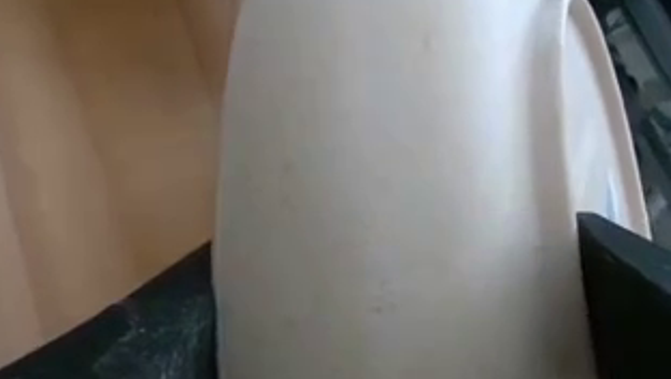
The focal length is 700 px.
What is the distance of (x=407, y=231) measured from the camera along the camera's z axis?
2.91 inches

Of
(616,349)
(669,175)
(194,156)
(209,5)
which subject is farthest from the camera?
(669,175)

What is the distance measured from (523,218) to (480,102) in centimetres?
1.4

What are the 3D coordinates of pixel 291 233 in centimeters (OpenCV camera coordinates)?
(-0.5, 0.5, 7.5)

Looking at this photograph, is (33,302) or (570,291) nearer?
(570,291)

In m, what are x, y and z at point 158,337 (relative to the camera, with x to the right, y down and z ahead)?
(-0.017, 0.014, 0.069)

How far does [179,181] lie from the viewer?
0.16m

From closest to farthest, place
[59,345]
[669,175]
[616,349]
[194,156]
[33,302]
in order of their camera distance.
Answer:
[59,345] < [616,349] < [33,302] < [194,156] < [669,175]

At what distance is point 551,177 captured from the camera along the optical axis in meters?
0.08

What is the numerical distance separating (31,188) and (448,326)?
9.3cm

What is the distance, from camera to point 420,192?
0.244ft

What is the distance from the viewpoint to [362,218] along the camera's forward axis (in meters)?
0.07

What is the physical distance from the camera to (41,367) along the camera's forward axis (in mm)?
65

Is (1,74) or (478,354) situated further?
(1,74)

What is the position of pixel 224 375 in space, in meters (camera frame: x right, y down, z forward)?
(-0.012, 0.021, 0.081)

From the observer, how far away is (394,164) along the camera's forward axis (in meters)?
0.07

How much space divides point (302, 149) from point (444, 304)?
0.02 meters

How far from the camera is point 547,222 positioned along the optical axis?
8.1 cm

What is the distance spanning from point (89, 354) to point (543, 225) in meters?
0.05

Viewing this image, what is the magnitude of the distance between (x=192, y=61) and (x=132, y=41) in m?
0.02

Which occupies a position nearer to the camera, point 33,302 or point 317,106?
point 317,106

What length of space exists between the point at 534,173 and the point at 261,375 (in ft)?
0.12

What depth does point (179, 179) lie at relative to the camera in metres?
0.16
